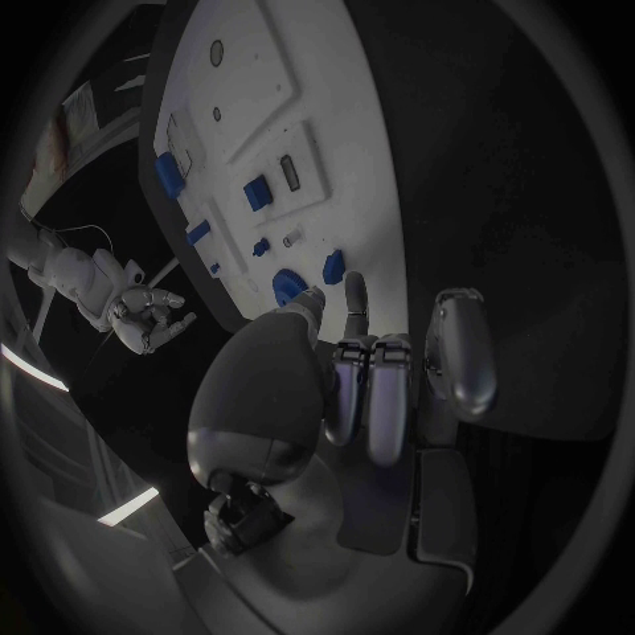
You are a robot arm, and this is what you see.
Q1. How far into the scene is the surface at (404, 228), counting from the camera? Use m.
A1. 0.123 metres.

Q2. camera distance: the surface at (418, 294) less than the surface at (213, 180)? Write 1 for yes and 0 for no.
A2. 1

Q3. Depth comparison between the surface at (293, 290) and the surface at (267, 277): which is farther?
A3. The surface at (267, 277).

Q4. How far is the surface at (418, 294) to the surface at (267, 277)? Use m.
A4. 0.206 metres.

